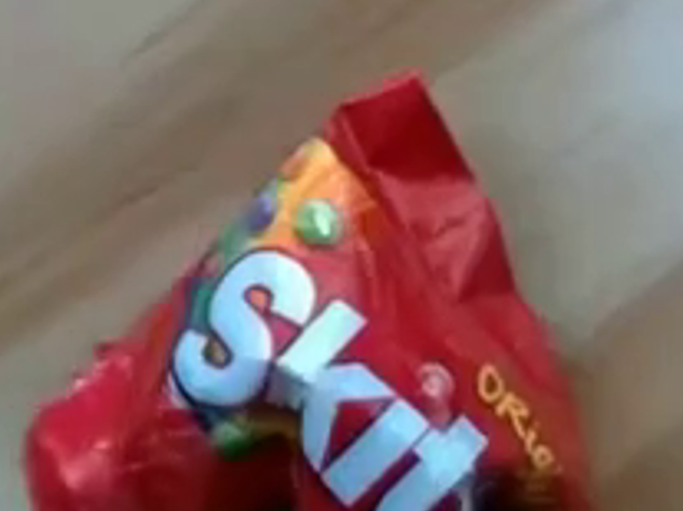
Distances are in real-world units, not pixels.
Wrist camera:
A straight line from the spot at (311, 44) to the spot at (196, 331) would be 0.03 metres long.
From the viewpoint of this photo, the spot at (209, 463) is 0.09 metres away.
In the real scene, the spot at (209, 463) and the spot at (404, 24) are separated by 0.04 metres, point to point.
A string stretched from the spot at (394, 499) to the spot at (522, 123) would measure 0.04 metres.
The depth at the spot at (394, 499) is 0.09 metres.
